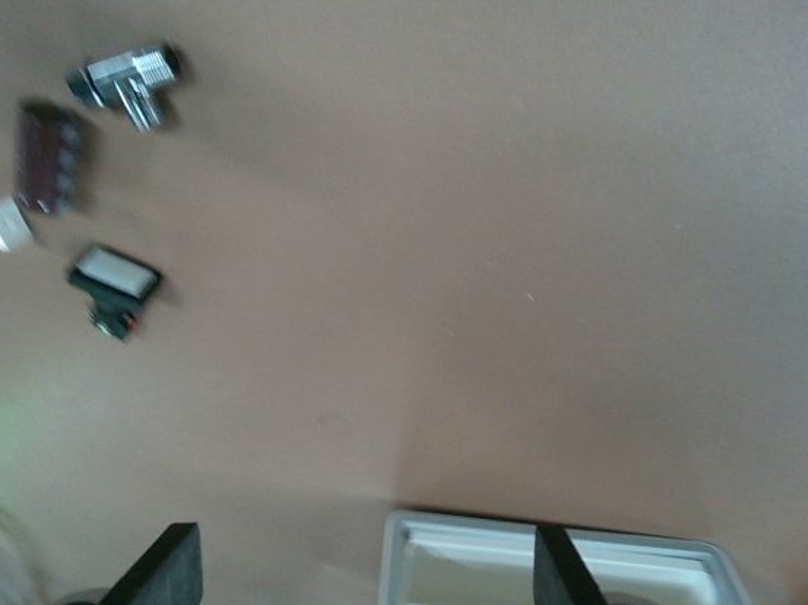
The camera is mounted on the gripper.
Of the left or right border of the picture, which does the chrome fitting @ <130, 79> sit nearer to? left
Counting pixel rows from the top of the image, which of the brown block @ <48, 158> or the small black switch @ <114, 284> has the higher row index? the small black switch
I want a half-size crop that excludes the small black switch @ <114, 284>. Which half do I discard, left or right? left
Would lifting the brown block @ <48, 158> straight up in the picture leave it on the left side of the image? yes
